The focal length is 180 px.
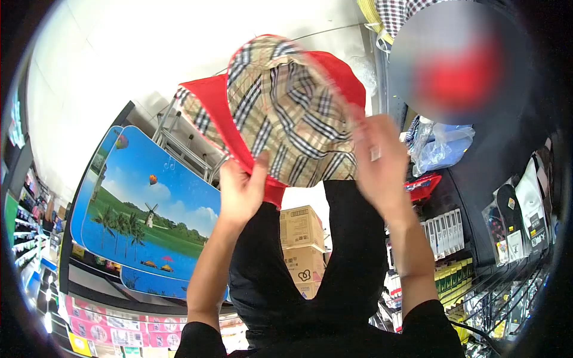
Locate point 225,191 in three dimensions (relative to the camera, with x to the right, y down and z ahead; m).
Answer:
(-0.082, 0.022, 0.248)

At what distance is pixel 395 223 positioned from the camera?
0.23 meters

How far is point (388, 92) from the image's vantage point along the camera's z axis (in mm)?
479

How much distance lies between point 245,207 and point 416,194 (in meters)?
1.12

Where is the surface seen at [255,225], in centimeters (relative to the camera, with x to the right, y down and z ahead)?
(-6.9, 12.0, 43.2)

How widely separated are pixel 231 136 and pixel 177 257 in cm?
51.0

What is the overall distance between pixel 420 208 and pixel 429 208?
0.07m

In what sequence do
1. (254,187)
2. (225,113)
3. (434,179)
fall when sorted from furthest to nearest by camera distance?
(434,179), (254,187), (225,113)

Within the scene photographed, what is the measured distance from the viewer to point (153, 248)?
411 millimetres

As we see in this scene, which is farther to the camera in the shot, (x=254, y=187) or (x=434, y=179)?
(x=434, y=179)

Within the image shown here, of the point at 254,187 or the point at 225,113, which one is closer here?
the point at 225,113

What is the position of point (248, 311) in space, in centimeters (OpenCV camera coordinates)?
(-8.9, 34.3, 36.3)

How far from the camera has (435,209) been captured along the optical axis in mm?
904

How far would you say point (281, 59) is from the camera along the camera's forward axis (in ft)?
0.67

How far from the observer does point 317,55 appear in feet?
0.70

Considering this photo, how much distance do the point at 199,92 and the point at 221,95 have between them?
0.03m

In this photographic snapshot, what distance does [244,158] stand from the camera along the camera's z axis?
0.24m

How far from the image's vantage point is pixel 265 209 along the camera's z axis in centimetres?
43.9

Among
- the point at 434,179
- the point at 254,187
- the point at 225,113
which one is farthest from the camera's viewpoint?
the point at 434,179

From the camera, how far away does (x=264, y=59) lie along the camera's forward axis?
19.4 centimetres

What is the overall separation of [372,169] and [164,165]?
2.045 ft

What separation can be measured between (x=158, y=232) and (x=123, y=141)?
0.996ft
